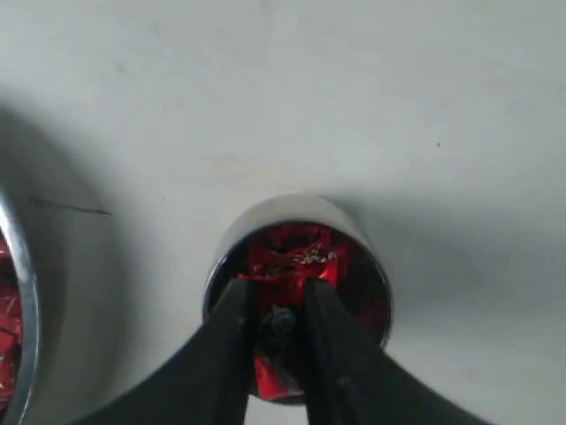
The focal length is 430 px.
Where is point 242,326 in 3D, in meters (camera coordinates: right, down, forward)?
(-0.008, 0.027, 0.090)

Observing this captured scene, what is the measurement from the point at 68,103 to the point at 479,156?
210mm

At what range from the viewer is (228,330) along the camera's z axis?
87 mm

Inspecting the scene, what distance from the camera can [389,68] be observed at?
0.718 feet

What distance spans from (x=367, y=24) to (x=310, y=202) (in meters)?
0.093

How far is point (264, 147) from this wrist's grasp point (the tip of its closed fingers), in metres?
0.118

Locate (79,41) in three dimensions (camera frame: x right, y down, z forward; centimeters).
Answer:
(-10.1, -7.7, 22.0)

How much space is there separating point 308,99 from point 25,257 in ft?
0.489

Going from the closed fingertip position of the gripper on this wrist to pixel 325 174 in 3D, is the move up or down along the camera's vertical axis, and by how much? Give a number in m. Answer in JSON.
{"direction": "up", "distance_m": 0.042}

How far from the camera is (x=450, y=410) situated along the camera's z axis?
0.207 feet

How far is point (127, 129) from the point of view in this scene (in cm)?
22.4

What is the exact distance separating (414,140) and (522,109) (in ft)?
0.181

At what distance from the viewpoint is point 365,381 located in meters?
0.071

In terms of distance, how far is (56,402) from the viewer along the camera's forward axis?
0.778ft

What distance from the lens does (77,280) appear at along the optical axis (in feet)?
0.759

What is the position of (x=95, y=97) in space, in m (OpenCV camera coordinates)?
(-0.094, -0.049, 0.223)

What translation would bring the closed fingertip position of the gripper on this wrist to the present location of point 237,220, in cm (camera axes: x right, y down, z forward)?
(-2.1, -1.9, 9.4)

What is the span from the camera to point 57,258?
0.230 metres

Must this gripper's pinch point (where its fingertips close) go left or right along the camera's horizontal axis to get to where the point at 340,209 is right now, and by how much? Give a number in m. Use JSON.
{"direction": "right", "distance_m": 0.031}

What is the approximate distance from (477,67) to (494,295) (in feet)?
0.383

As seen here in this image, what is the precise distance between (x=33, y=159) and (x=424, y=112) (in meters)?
0.201

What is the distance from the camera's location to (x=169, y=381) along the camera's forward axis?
0.070 meters
